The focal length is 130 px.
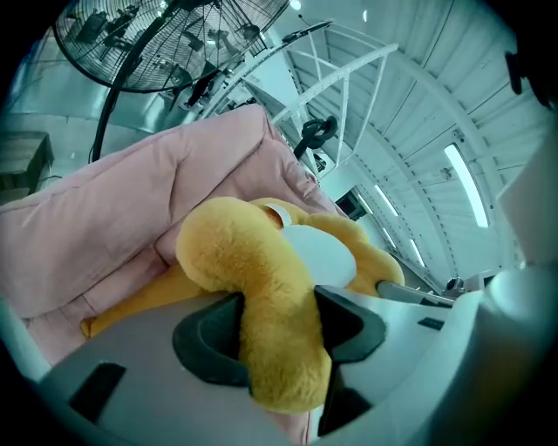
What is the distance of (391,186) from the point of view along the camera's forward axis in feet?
11.04

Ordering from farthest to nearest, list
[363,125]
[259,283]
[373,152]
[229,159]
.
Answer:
1. [373,152]
2. [363,125]
3. [229,159]
4. [259,283]

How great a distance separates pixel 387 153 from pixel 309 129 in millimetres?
3212

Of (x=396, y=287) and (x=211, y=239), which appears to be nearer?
(x=211, y=239)

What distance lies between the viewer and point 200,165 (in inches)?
10.94

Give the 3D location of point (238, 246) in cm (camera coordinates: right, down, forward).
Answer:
(-2.8, 1.6, 8.5)

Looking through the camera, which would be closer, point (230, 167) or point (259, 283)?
point (259, 283)

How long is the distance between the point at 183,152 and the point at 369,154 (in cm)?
472.2

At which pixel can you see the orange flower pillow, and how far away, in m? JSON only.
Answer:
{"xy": [252, 253], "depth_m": 0.083}

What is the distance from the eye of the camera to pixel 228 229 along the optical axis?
0.285 feet

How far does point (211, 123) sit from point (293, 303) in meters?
0.39

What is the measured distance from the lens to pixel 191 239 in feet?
0.28

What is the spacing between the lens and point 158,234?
25.9 cm

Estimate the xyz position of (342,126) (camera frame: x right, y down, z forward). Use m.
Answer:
(0.594, -0.921, 1.039)

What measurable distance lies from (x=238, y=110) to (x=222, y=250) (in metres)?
0.40

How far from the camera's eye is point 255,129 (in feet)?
1.13

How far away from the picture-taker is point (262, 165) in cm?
37.1

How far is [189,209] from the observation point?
12.32 inches
